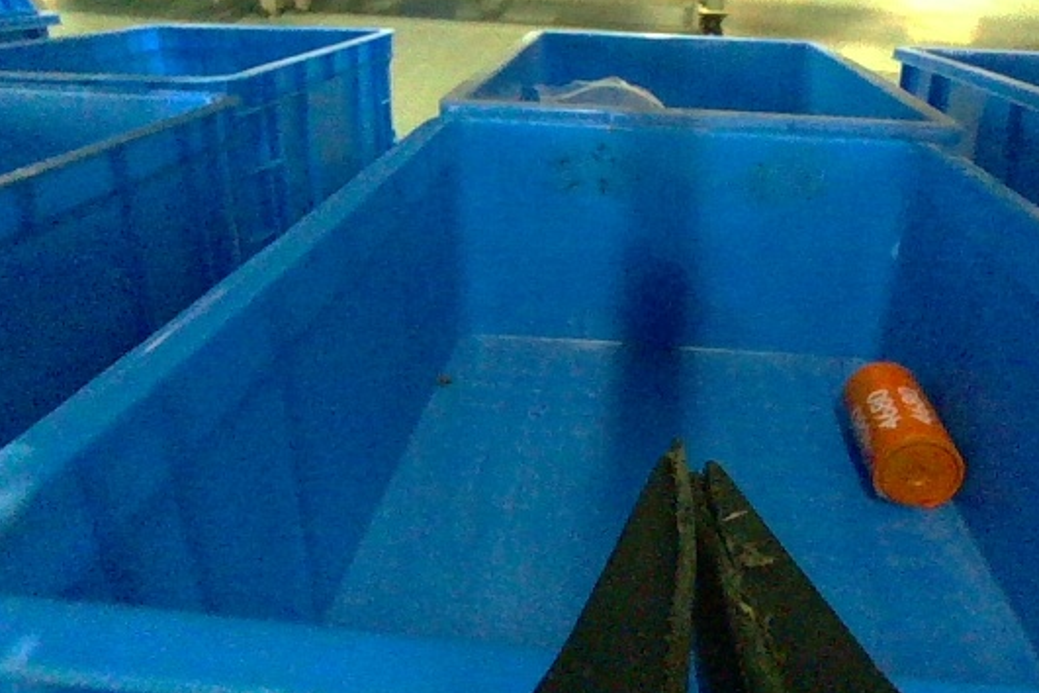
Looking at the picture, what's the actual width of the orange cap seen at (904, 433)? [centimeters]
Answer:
That'd be about 4.6 centimeters.
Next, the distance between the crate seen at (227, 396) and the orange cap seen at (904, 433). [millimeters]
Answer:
About 325 millimeters.
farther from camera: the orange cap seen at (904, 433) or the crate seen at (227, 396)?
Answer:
The orange cap sits farther back.
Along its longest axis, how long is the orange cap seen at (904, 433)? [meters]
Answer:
Best guess, 0.089 meters.
